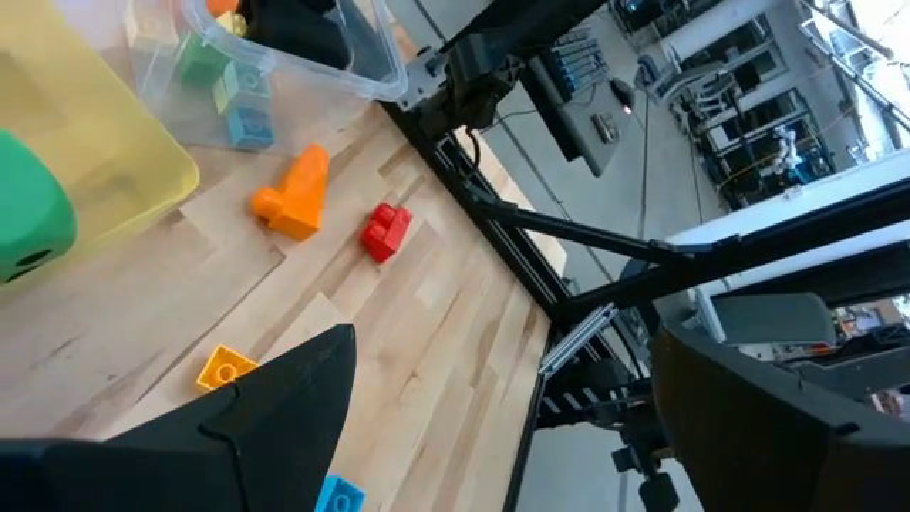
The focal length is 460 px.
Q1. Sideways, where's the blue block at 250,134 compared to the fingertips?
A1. left: 19.5 cm

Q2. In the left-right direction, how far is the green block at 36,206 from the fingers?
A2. left: 22.6 cm

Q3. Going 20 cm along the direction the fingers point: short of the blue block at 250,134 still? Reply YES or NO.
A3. YES

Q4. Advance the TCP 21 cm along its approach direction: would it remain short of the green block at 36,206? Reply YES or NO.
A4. NO

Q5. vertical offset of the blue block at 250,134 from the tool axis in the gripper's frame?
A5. up: 2.2 cm

